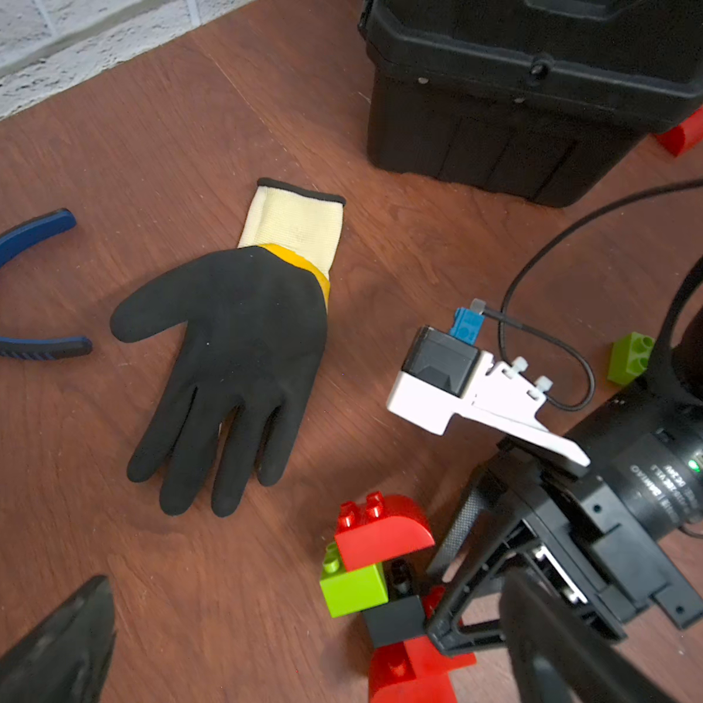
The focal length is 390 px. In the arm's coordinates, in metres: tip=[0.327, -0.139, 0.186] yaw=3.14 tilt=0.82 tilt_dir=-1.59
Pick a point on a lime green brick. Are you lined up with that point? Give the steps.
Lime green brick: at (352, 589)
Spot straight below the gripper: (308, 541)
Error right in the image: about 0.022 m
Error up in the image: about -0.018 m
Image right, in the arm's axes = (cos(yaw), sin(yaw)) = (cos(3.14), sin(3.14)) = (-1.000, 0.002)
Image up, in the arm's axes = (-sin(yaw), cos(yaw)) = (-0.002, -1.000)
Move = error right * image right + error up * image up = 0.022 * (-1.000, 0.002) + (-0.018) * (-0.002, -1.000) = (-0.022, 0.018) m
Goal = tip + move = (0.327, -0.139) + (-0.022, 0.018) = (0.305, -0.121) m
Length of the move = sqrt((-0.022)^2 + 0.018^2) = 0.028 m
Lined up (within 0.02 m)? 0.028 >= 0.02, so no
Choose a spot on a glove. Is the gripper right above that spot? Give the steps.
Glove: at (246, 296)
Spot straight below the gripper: (308, 541)
Error right in the image: about -0.045 m
Error up in the image: about 0.158 m
Image right, in the arm's axes = (cos(yaw), sin(yaw)) = (cos(3.14), sin(3.14)) = (-1.000, 0.002)
Image up, in the arm's axes = (-sin(yaw), cos(yaw)) = (-0.002, -1.000)
Move = error right * image right + error up * image up = -0.045 * (-1.000, 0.002) + 0.158 * (-0.002, -1.000) = (0.045, -0.158) m
Goal = tip + move = (0.327, -0.139) + (0.045, -0.158) = (0.372, -0.297) m
Length of the move = sqrt(0.045^2 + (-0.158)^2) = 0.164 m
Lined up (within 0.02 m)? 0.164 >= 0.02, so no
